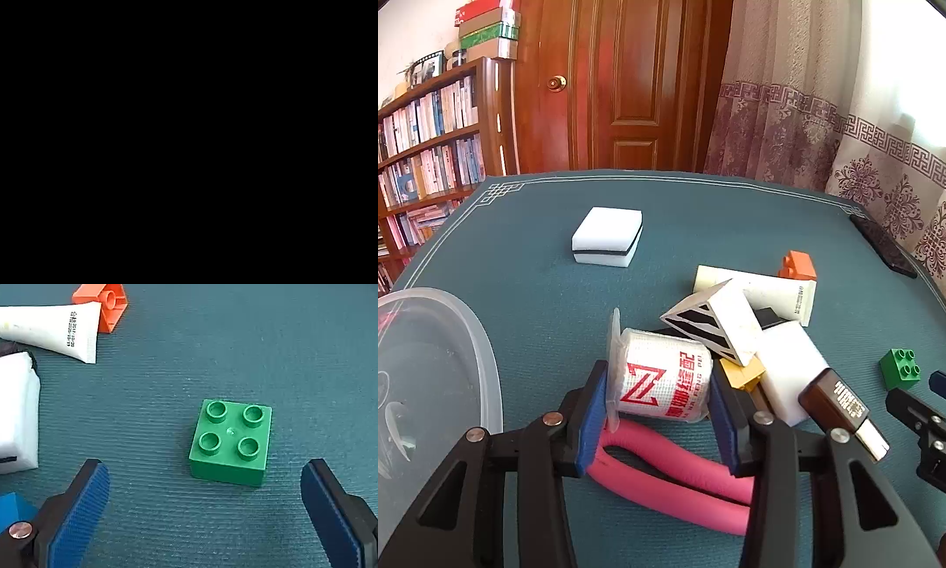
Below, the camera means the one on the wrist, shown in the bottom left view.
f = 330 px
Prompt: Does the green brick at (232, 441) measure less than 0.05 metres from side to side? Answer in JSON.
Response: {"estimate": true}

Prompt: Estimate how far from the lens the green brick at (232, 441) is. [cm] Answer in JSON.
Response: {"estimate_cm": 13}

